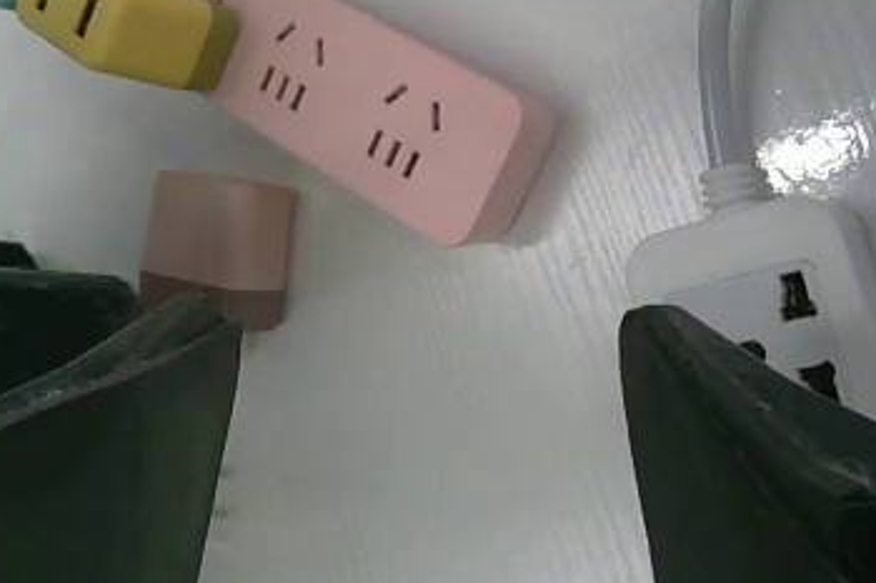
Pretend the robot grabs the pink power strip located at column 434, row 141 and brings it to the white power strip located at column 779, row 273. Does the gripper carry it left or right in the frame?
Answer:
right
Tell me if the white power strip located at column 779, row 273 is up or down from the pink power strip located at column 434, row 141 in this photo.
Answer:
down
